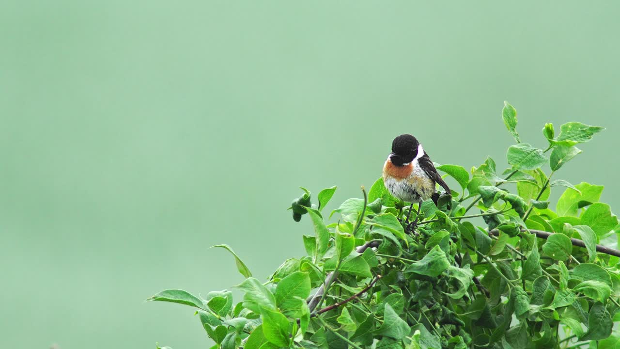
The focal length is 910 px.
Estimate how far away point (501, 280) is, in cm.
107.9
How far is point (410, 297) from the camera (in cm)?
101.6
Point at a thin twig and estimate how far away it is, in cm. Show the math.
Position in the image: (466, 216)
Edge pixels: (419, 223), (507, 210)
Size in pixels = √((507 - 419)² + (223 - 210)²) = 89 px
Real size ≈ 10.5 cm
Depth = focal length × real size / size in pixels = 910 × 10.5 / 89 = 107.4 cm
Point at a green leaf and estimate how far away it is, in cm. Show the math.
Position in the image: (178, 298)
Edge pixels: (147, 298), (204, 302)
Size in pixels = √((204 - 147)² + (302 - 298)²) = 57 px
Real size ≈ 6.0 cm
Depth = focal length × real size / size in pixels = 910 × 6.0 / 57 = 95.8 cm
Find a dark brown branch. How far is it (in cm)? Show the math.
Position in the image: (334, 275)
Edge pixels: (308, 304), (375, 240)
Size in pixels = √((375 - 308)² + (304 - 240)²) = 93 px
Real size ≈ 9.8 cm
Depth = focal length × real size / size in pixels = 910 × 9.8 / 93 = 95.9 cm
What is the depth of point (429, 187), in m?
1.403
